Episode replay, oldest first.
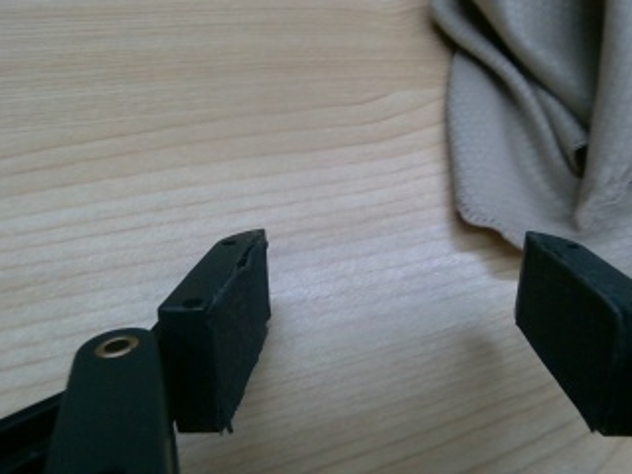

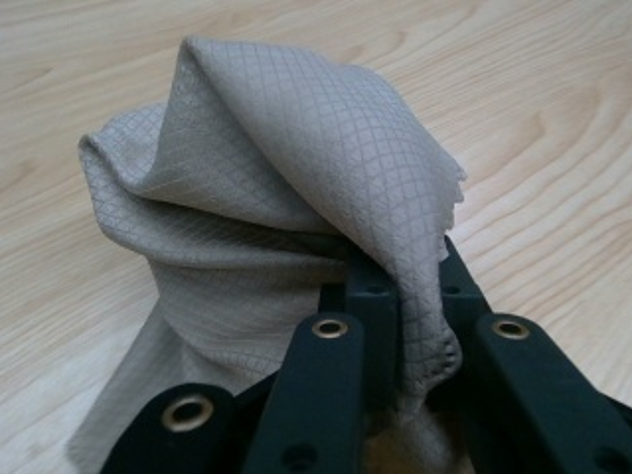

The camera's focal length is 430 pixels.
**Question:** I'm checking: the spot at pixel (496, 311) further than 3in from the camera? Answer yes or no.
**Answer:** Yes.

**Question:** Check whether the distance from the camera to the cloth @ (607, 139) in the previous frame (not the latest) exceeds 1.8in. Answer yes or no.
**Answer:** Yes.

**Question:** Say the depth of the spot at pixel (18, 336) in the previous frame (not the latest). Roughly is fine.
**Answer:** 4in.

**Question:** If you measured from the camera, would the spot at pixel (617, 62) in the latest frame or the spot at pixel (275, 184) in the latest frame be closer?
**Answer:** The spot at pixel (275, 184) in the latest frame.

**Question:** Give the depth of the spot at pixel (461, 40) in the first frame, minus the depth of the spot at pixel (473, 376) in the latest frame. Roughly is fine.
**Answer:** 3in.

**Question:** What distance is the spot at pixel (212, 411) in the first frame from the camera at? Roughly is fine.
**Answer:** 3in.

